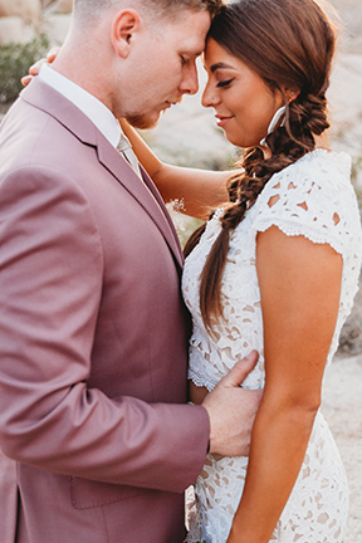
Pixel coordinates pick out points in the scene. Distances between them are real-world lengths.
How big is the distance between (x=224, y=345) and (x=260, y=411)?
200mm

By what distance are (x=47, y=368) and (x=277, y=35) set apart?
0.92m

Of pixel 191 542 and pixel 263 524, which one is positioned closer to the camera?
pixel 263 524

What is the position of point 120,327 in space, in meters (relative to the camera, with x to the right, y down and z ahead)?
(-0.13, 0.11, 1.48)

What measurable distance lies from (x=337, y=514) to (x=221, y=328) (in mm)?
589

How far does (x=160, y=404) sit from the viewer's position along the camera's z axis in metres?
1.46

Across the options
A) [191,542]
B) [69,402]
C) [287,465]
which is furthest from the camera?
[191,542]

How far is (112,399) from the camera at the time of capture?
1.42 meters

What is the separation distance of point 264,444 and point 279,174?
0.59 m

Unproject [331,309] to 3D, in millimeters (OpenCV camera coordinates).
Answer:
(311, 79, 1468)

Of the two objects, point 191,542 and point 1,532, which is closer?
point 1,532

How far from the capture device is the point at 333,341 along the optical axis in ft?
5.38

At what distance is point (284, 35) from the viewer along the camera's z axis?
161 cm

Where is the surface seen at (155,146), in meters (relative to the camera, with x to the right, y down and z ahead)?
(-0.47, -2.30, 12.95)

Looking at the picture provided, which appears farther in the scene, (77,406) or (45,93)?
(45,93)

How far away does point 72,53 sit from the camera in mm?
1628

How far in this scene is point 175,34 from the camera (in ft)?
5.45

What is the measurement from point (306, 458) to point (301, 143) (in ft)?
2.50

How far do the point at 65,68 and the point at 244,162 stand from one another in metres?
0.59

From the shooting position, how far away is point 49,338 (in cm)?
123

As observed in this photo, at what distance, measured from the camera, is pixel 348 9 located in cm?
4821

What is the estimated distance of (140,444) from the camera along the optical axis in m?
1.36

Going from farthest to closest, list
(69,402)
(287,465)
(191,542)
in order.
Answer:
(191,542) > (287,465) > (69,402)
